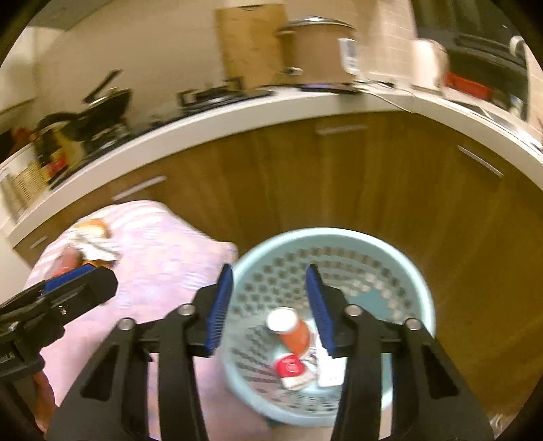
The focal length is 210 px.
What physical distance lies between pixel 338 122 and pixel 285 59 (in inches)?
12.91

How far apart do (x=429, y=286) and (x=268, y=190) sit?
671 mm

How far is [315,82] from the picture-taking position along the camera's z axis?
524 mm

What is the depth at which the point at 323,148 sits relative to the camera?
486 mm

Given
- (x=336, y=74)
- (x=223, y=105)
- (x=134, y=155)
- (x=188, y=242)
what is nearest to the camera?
(x=188, y=242)

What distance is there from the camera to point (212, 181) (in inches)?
18.11

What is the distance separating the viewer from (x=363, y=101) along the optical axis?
0.409 metres

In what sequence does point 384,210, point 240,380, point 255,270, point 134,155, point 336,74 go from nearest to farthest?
point 240,380 < point 255,270 < point 134,155 < point 336,74 < point 384,210

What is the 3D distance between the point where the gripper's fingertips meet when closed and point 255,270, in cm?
17.7

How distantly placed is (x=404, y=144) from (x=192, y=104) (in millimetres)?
689

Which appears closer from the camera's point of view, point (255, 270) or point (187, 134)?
point (255, 270)

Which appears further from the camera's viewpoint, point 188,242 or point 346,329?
point 188,242

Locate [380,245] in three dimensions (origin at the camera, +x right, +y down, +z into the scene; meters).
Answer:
(0.158, 0.035, 0.271)

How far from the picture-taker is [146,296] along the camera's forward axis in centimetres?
20.1

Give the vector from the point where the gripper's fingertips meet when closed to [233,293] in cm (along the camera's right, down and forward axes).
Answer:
(-5.1, 6.1, 13.8)

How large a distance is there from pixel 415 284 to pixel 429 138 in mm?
468

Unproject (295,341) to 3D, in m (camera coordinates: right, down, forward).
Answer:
(0.046, 0.227, 0.346)

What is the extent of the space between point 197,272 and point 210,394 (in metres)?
0.138

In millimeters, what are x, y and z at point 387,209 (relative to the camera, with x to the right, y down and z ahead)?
(442, -43, 703)

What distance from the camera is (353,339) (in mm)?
64

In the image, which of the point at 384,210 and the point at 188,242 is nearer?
the point at 188,242

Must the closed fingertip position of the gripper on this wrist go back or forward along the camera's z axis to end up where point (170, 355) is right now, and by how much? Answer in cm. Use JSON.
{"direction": "back", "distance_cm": 7.7}

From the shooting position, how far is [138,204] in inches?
13.78

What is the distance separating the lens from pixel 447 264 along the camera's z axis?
0.475 m

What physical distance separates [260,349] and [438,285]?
0.636 m

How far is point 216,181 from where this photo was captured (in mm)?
463

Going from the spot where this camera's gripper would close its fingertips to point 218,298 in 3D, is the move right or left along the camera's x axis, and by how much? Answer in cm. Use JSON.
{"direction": "left", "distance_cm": 2.5}
